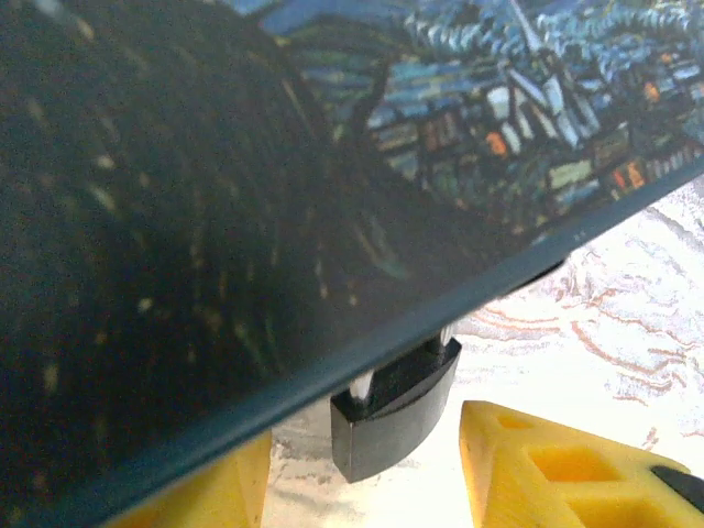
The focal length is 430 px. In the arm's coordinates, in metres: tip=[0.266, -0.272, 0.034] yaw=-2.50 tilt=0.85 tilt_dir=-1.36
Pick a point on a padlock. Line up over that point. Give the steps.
Padlock: pixel (387, 410)
Spot straight below the gripper: (363, 427)
Error right in the picture ≈ 0.000 m
Error up in the picture ≈ 0.004 m
Picture right, in the arm's axes = (cos(yaw), sin(yaw)) = (cos(-2.50), sin(-2.50)) = (-0.801, -0.598)
Picture up, in the arm's axes = (-sin(yaw), cos(yaw)) = (0.598, -0.801)
Move = error right · picture right + error up · picture up = 0.000 · (-0.801, -0.598) + 0.004 · (0.598, -0.801) = (0.002, -0.003) m
Target = tip + move = (0.266, -0.272) + (0.002, -0.003) = (0.268, -0.275) m
Length of the move = √(0.002² + (-0.003)²) = 0.004 m
Already lined up (within 0.02 m)? 0.004 < 0.02, so yes
